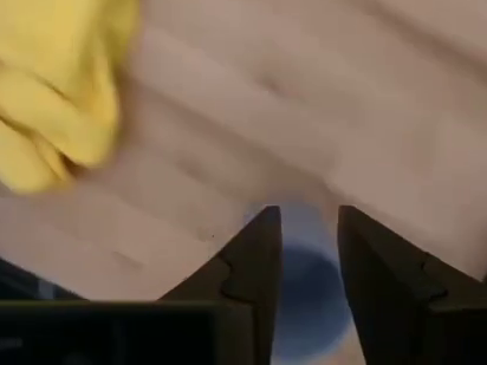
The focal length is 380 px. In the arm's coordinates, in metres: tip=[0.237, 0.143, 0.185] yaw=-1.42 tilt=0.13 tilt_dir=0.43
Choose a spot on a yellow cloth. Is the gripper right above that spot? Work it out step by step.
Yellow cloth: pixel (19, 5)
Where the gripper would land: (301, 119)
Error right in the picture ~ -0.190 m
Error up in the picture ~ 0.080 m
Picture right, in the arm's axes = (cos(yaw), sin(yaw)) = (cos(-1.42), sin(-1.42)) = (0.150, -0.989)
Picture up, in the arm's axes = (-sin(yaw), cos(yaw)) = (0.989, 0.150)
Move = error right * picture right + error up * picture up = -0.190 * (0.150, -0.989) + 0.080 * (0.989, 0.150) = (0.051, 0.200) m
Goal = tip + move = (0.237, 0.143) + (0.051, 0.200) = (0.288, 0.343) m
Length of the move = sqrt(0.051**2 + 0.200**2) = 0.206 m
Lined up (within 0.02 m)? 0.206 >= 0.02, so no
